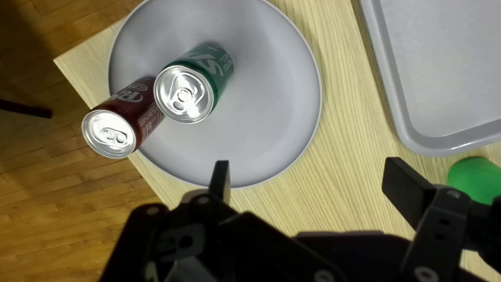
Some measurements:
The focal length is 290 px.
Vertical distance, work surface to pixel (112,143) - 10.6 cm
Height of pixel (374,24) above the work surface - 1.7 cm
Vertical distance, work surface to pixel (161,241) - 27.6 cm
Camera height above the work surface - 34.1 cm
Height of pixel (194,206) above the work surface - 25.9 cm
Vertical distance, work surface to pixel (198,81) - 10.9 cm
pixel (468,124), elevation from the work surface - 0.0 cm
